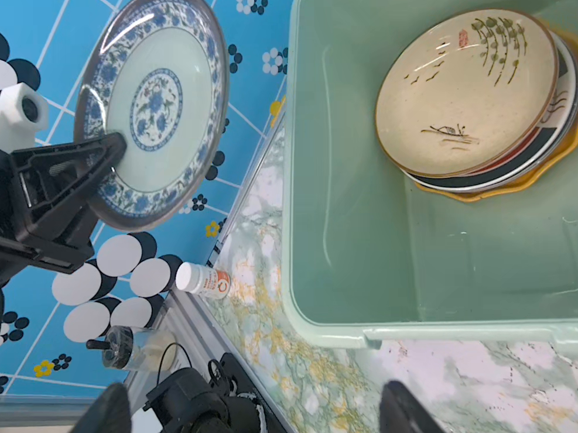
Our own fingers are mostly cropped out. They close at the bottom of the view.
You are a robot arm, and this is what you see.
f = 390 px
[request] Is the target, the blue-green patterned plate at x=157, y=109, left or right of where the fingers are?
[reply] left
[request] What up/down adjustment of the end effector, in its own frame, centers it on the blue-green patterned plate (inches)? Count down as positive.
[reply] -0.4
[request] How far in front of the end effector tip, along its axis, is the blue-green patterned plate (inches)?
[reply] 7.8
